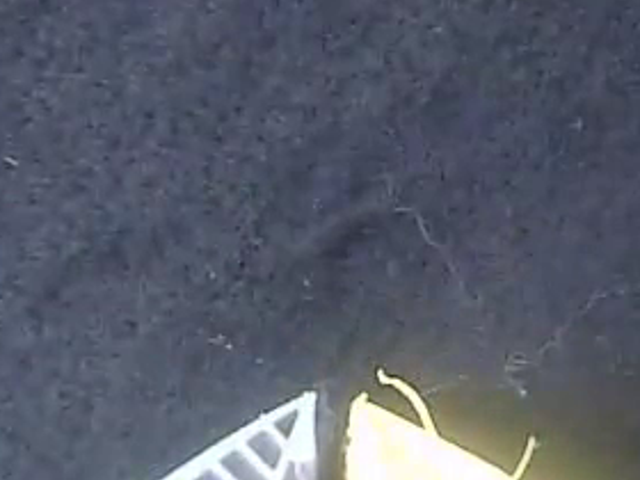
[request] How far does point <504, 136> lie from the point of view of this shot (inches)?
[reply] Approximately 6.3 inches.
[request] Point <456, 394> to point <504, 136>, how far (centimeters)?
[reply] Approximately 4.1 centimeters.
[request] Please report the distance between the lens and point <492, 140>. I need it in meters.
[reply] Approximately 0.161 meters.
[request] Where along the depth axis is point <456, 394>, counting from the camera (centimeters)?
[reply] Approximately 15.9 centimeters.
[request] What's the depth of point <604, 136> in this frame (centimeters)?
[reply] Approximately 15.9 centimeters.
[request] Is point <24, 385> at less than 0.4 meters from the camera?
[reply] Yes.
